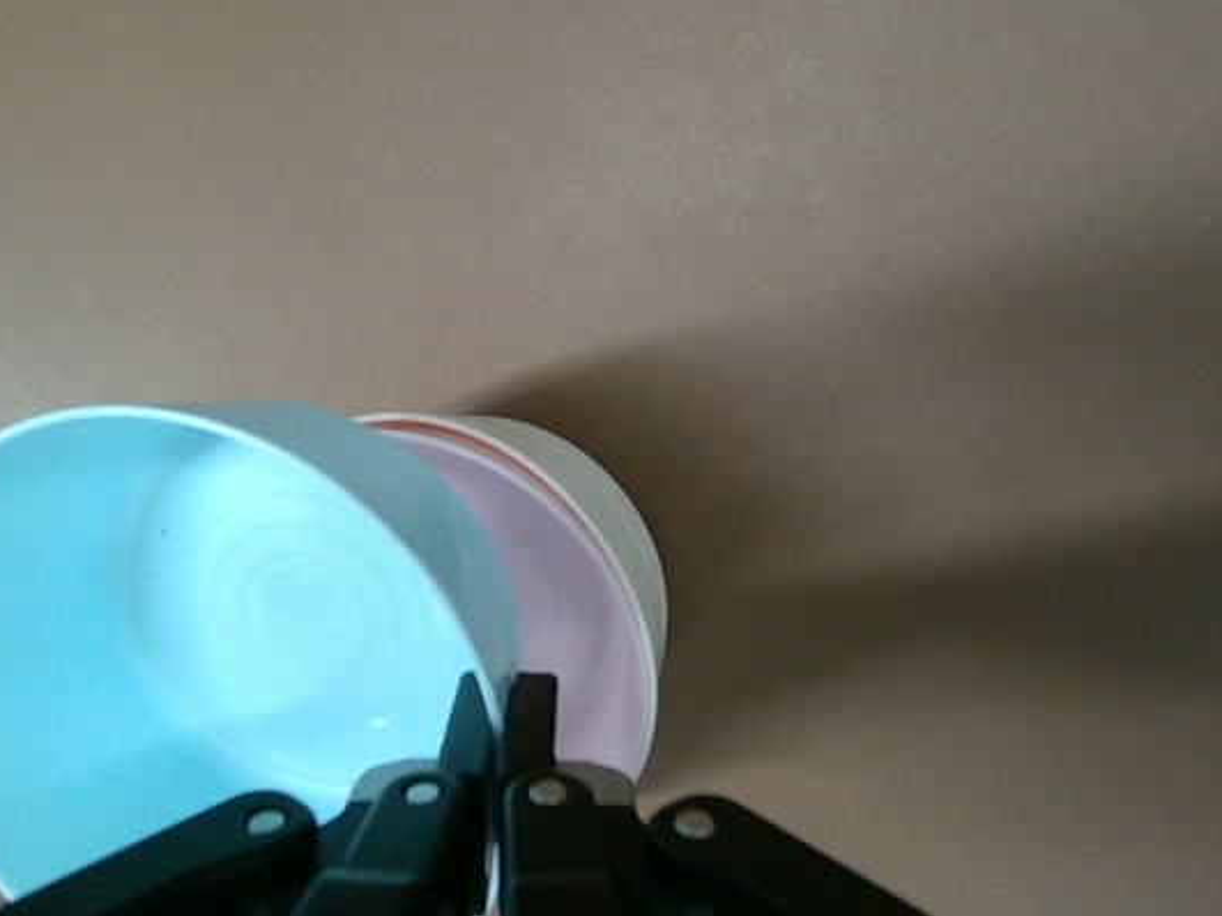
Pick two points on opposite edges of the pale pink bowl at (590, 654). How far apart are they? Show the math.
Physical size ≈ 8.4 cm
Edge pixels: (471, 418), (654, 727)
Size in pixels = sqrt((654 - 471)^2 + (727 - 418)^2) = 359 px
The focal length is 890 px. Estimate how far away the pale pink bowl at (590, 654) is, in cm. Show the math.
Depth = focal length * physical size / size in pixels = 890 * 8.4 / 359 = 20.8 cm
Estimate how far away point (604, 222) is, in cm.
22.6
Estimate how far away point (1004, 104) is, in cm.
18.5
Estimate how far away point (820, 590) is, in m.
0.219
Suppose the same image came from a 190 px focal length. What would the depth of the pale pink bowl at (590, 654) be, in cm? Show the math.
Depth = focal length * physical size / size in pixels = 190 * 8.4 / 359 = 4.4 cm
